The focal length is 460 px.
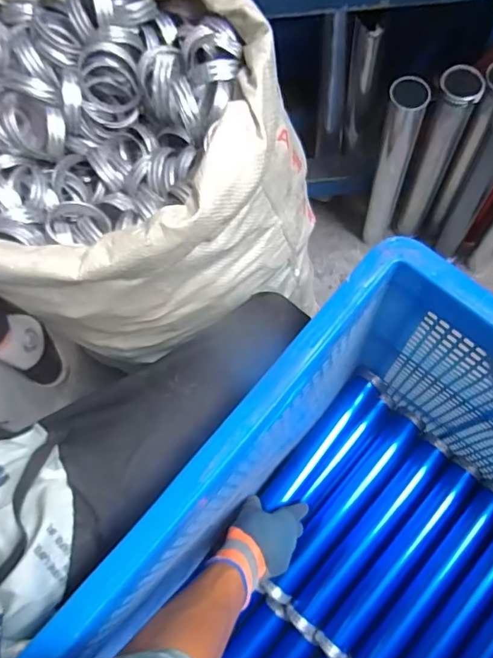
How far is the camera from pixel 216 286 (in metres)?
0.500

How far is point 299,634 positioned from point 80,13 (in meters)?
0.825

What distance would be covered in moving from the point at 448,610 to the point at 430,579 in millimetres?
48

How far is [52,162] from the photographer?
53.0 centimetres

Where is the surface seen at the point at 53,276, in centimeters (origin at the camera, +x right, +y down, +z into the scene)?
(-15.4, -3.9, 40.8)

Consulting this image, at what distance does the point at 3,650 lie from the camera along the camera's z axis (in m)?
0.358

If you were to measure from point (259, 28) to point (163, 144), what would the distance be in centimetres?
14.1

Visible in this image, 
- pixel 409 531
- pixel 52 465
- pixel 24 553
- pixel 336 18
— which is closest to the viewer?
pixel 24 553

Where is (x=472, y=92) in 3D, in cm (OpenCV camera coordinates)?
(29.8, -30.6, 60.4)

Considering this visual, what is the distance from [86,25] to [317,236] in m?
0.561

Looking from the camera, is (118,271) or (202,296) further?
(202,296)

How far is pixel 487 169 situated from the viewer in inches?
27.54

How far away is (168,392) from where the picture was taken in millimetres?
428

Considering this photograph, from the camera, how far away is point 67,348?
2.985 ft

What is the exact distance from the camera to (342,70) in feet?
2.691

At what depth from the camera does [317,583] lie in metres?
0.664

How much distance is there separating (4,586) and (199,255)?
31.1cm

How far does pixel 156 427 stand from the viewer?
0.416 meters

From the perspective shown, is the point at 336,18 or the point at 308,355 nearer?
the point at 308,355

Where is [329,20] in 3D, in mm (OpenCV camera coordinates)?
(136, -478, 764)

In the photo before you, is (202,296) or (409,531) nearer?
(202,296)

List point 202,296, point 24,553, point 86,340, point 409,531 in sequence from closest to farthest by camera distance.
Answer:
point 24,553 → point 202,296 → point 86,340 → point 409,531

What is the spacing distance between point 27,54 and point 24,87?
27mm
